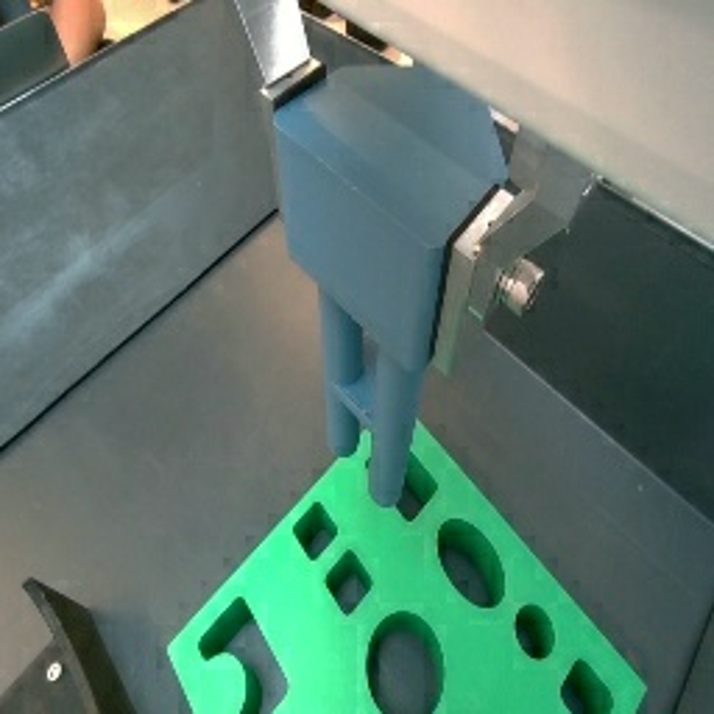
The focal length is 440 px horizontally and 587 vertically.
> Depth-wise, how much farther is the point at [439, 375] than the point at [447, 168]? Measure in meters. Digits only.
0.325
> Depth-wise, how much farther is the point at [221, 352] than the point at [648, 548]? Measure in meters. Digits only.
0.111
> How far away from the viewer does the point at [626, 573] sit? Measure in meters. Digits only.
0.353
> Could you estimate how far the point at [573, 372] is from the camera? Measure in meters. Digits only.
0.406
